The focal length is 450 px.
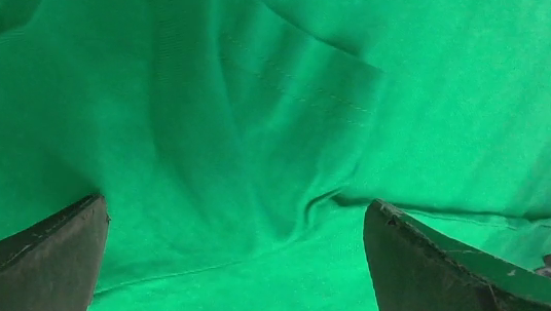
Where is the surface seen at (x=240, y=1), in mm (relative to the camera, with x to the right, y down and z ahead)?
(-12, -51, 145)

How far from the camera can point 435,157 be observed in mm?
260

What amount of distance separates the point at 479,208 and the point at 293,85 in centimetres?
21.5

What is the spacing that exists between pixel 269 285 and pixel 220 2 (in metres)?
0.150

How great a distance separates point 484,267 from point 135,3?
0.364ft

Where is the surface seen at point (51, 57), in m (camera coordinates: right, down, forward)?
(-0.063, -0.028, 0.119)

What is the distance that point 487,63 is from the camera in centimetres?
24.3

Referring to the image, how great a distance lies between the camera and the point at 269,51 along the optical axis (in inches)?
6.29

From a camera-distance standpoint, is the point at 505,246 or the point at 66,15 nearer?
the point at 66,15

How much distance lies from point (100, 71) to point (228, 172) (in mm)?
63

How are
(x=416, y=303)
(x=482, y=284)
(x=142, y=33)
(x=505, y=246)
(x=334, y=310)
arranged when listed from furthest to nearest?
(x=505, y=246) → (x=334, y=310) → (x=142, y=33) → (x=416, y=303) → (x=482, y=284)

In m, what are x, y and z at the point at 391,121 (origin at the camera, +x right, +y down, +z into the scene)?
(0.055, -0.016, 0.222)

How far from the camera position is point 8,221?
0.441ft

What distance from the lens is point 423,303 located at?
0.344ft

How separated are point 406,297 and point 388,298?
0.049 ft

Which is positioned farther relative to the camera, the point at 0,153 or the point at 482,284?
the point at 0,153

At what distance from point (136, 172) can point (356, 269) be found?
15.8cm

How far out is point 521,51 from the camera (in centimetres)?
25.7

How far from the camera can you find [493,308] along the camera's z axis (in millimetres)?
78

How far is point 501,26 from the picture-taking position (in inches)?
9.17

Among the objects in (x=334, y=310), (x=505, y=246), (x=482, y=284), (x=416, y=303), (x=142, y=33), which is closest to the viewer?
(x=482, y=284)

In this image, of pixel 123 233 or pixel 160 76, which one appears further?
pixel 123 233

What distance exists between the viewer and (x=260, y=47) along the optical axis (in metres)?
0.157
